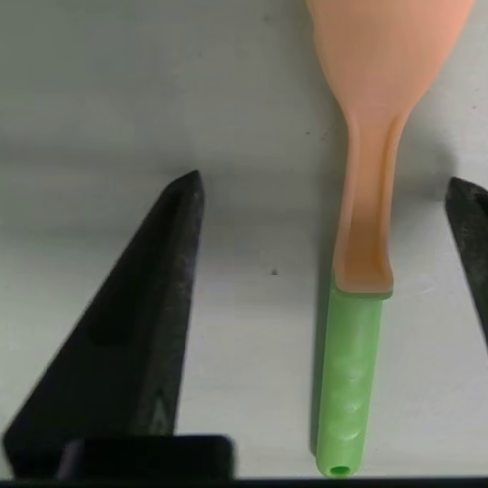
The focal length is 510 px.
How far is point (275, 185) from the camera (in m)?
0.127
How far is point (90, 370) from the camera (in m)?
0.077
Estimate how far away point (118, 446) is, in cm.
6.6
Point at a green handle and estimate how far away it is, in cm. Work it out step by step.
Pixel: (348, 379)
Edges: (320, 373), (373, 382)
Size in the image = √((373 − 320)² + (382 − 373)²) = 54 px
True size ≈ 1.5 cm
Distance from the camera = focal length × true size / size in the image = 510 × 1.5 / 54 = 14.2 cm
